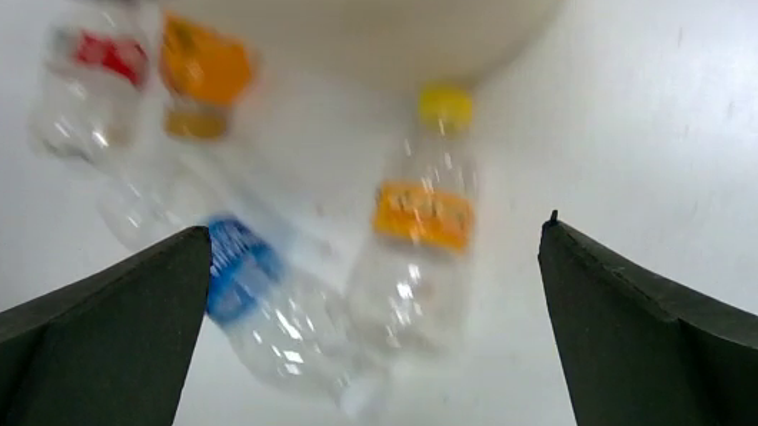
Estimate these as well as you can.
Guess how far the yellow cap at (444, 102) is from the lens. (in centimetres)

~33.2 cm

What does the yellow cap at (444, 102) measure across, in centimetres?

~2.2 cm

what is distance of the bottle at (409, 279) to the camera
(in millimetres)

~355 mm

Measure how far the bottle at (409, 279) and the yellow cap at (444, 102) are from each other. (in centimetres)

~11.3 cm

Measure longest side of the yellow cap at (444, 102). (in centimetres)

~3.2 cm

